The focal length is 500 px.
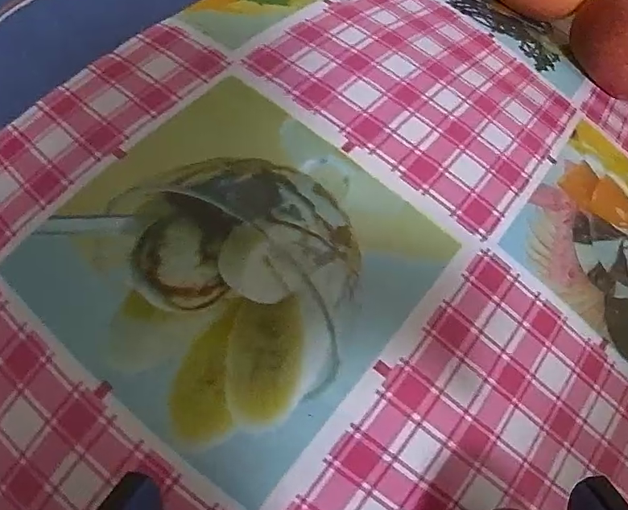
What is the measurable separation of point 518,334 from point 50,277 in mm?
157

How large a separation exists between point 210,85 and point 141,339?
0.338 feet

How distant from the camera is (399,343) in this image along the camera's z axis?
151mm

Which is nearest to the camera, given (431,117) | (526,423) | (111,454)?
(111,454)

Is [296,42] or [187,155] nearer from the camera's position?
[187,155]

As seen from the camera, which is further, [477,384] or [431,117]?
[431,117]

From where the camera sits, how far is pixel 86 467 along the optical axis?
118 mm

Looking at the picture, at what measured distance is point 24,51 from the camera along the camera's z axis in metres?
0.184

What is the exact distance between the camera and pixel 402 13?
0.749ft

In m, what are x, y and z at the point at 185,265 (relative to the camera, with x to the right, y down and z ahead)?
(-0.040, 0.003, 0.151)

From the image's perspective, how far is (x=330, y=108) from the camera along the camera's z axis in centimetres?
18.8

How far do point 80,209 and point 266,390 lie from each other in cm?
8.7

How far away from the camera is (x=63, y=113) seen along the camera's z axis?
17.0cm

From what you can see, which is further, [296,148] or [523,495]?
[296,148]

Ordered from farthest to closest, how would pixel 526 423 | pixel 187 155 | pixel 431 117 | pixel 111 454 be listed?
pixel 431 117
pixel 187 155
pixel 526 423
pixel 111 454

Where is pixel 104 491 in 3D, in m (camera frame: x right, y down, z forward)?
(-0.060, 0.062, 0.117)

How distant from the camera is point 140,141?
0.169 meters

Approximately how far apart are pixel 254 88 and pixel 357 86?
42 millimetres

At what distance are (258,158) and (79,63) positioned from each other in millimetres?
95

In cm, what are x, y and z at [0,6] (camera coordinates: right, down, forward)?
(-16.4, -13.6, 19.6)

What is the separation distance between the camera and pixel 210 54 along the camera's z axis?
194 mm

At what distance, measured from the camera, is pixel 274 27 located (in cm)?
20.6

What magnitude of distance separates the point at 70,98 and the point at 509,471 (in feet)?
0.692
